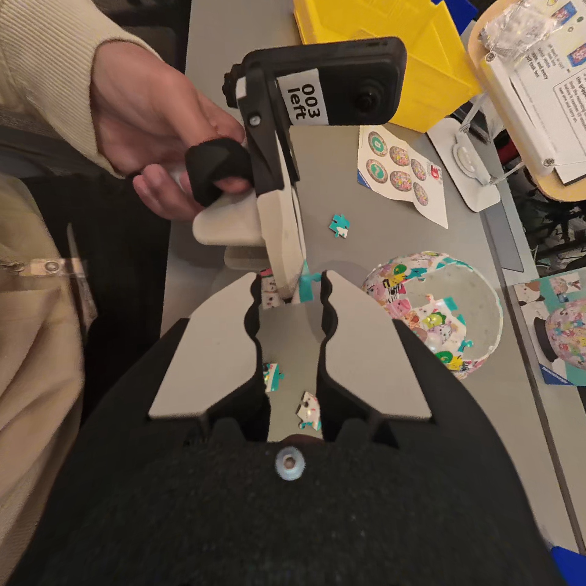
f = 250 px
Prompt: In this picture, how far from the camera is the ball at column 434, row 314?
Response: approx. 19.2 centimeters

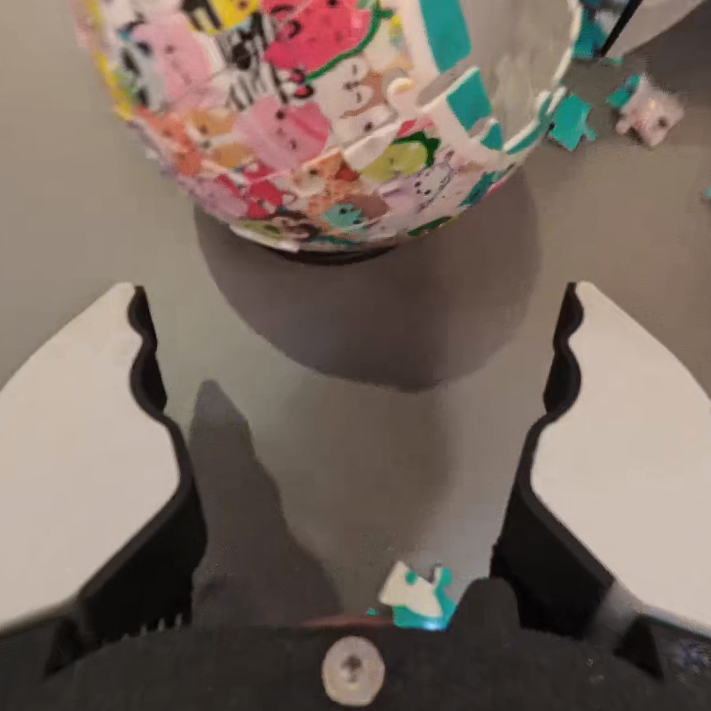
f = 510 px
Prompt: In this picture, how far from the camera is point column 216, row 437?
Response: approx. 17.6 centimeters

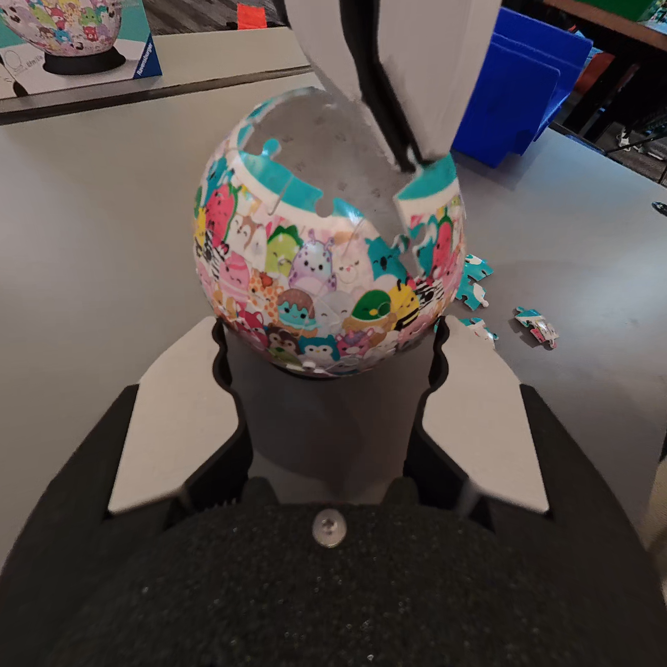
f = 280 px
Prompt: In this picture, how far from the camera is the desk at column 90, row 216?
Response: approx. 22.4 centimeters

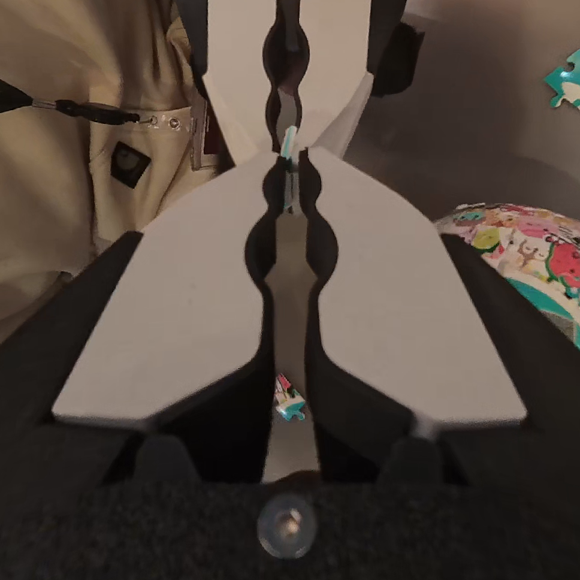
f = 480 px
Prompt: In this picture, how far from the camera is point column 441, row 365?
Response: approx. 7.3 centimeters

